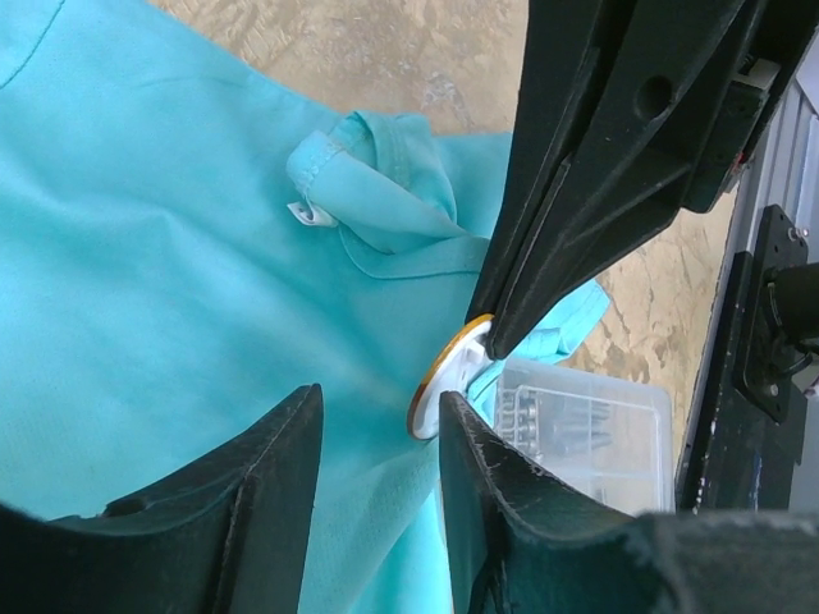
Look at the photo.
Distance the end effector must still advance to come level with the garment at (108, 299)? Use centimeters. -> 5.4
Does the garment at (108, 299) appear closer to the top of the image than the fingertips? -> yes
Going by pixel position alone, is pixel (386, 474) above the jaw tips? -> no
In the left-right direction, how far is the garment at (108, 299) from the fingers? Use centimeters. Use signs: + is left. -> +10.1
